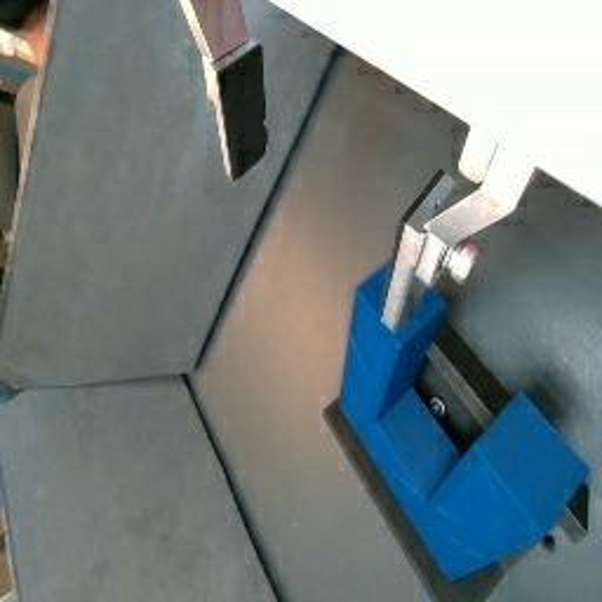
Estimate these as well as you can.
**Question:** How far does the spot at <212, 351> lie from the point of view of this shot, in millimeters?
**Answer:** 390 millimeters

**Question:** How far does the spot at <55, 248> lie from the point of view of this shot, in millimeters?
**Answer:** 362 millimeters

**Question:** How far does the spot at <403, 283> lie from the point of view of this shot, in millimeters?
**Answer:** 120 millimeters

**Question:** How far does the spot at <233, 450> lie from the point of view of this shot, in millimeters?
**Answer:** 367 millimeters

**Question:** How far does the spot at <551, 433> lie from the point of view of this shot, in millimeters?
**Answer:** 140 millimeters

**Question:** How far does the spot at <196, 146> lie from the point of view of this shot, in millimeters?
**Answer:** 319 millimeters

